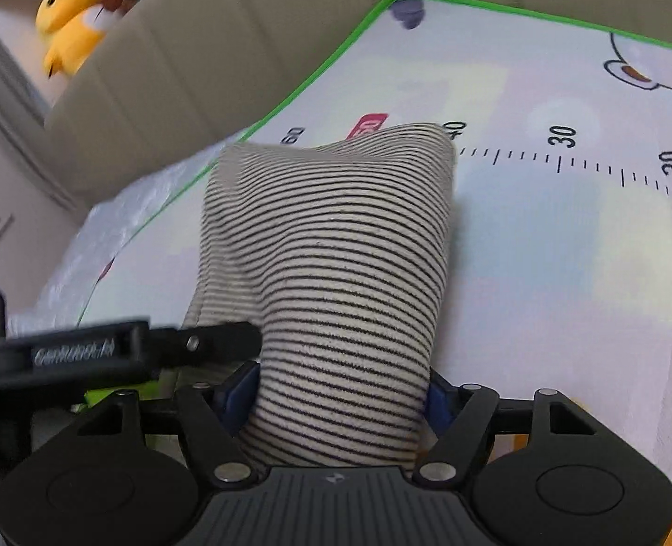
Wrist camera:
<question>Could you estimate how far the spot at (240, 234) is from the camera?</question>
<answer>approximately 6.5in</answer>
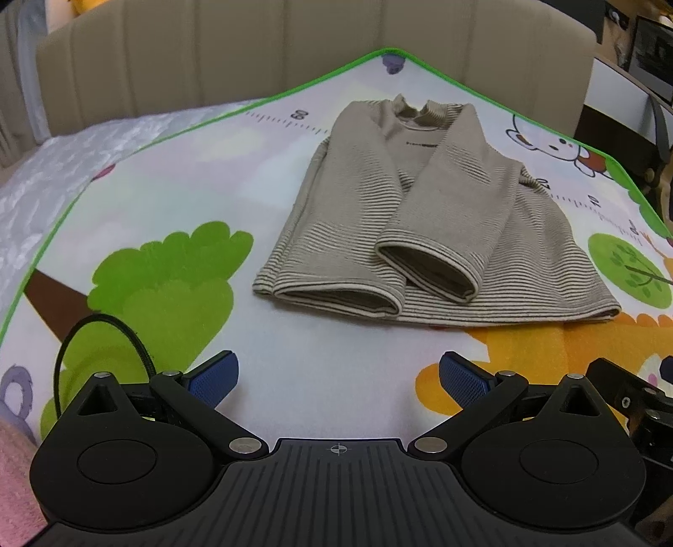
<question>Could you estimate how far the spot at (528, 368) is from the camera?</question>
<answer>approximately 7.6in</answer>
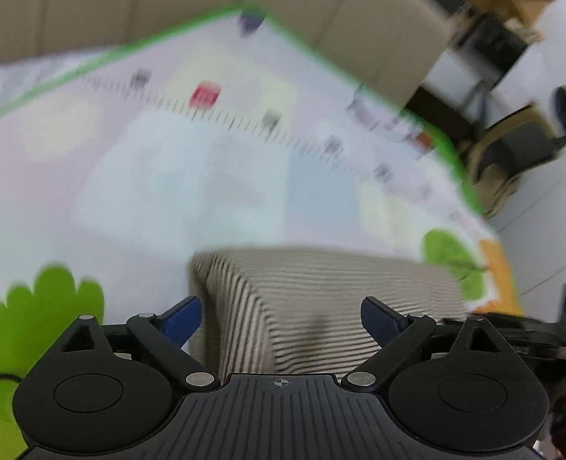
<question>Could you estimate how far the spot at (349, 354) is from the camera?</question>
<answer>approximately 5.5in</answer>
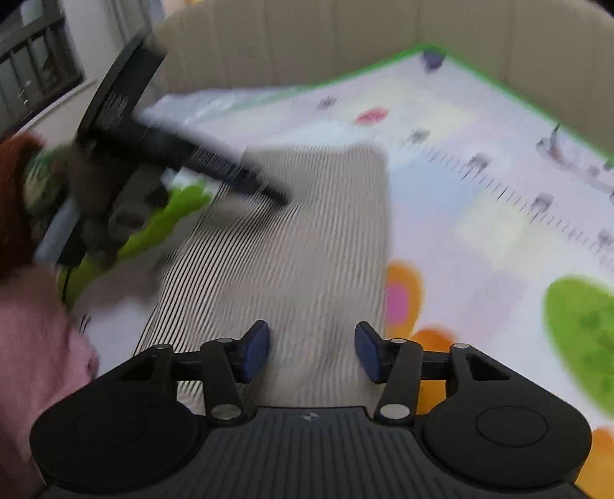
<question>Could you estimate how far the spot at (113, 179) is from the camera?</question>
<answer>approximately 6.4in</answer>
